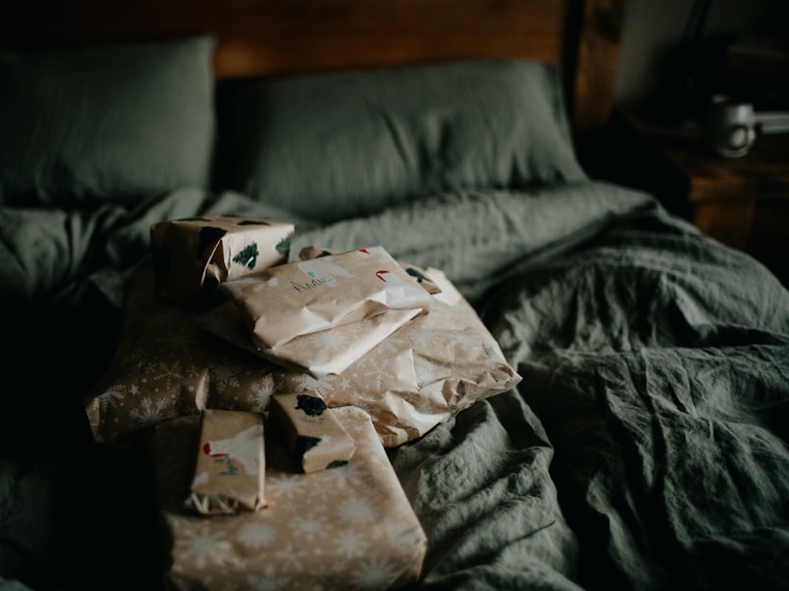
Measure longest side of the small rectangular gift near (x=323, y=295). 0.19 meters.
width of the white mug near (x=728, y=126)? 0.10 meters.
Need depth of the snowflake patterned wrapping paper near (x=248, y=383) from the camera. 0.93 meters.
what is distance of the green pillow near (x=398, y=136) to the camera 1.54 meters.
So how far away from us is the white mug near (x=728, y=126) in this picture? 1.55 meters.
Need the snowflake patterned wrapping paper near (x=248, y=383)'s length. 0.44 meters.
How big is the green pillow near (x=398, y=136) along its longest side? 0.59 meters.
